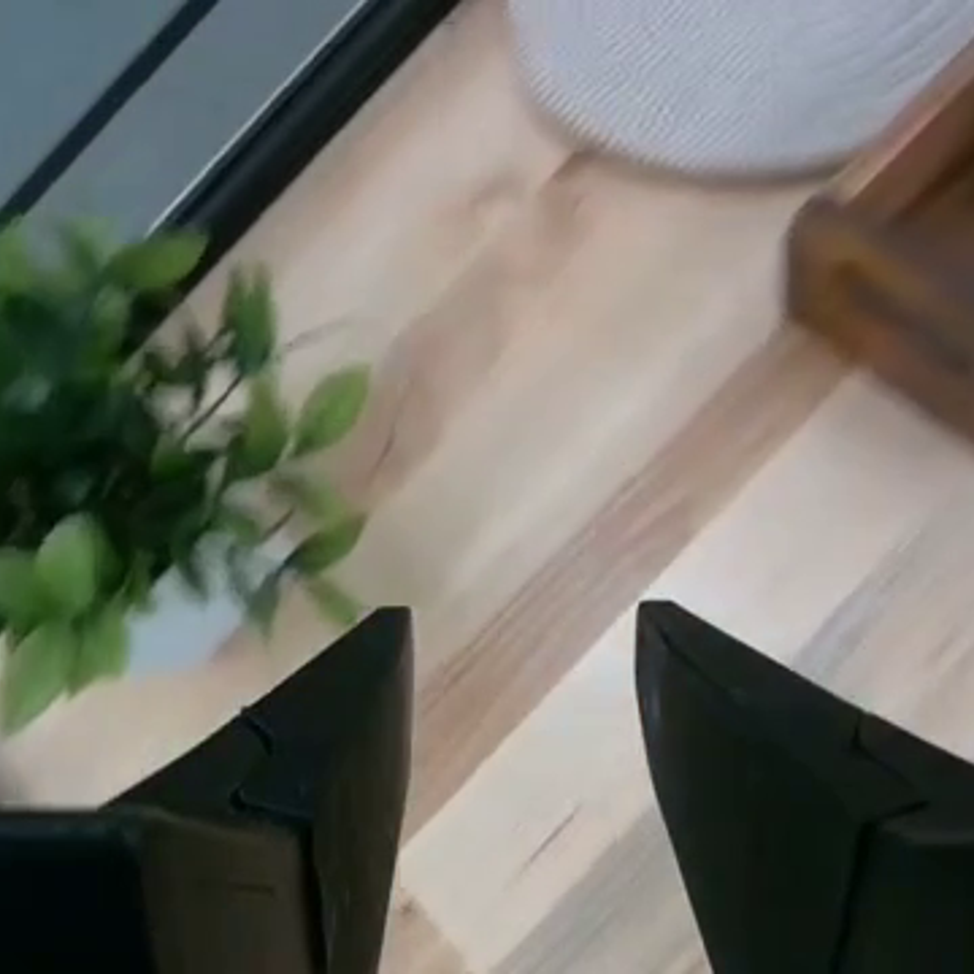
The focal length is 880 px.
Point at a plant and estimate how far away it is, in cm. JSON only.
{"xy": [6, 461], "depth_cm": 21.8}
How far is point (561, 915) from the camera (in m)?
0.250
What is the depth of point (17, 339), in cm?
21.5
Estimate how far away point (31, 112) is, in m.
1.837
